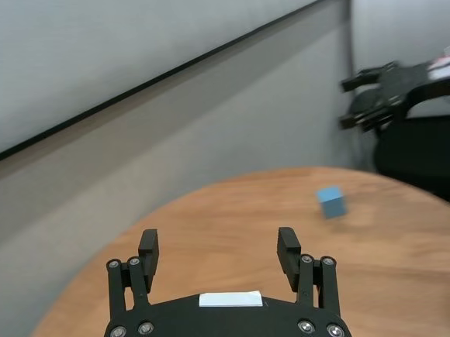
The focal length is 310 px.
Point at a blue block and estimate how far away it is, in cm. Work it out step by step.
Location: (331, 202)
Endpoints: (327, 187), (336, 217)
Apparent span = sqrt((336 - 327)^2 + (217 - 187)^2) = 31 px
Physical span ≈ 4.2 cm
Distance from the camera = focal length * physical span / apparent span = 310 * 4.2 / 31 = 42.0 cm
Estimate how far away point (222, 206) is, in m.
0.565
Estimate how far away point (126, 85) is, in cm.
60.2
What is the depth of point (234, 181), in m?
0.630
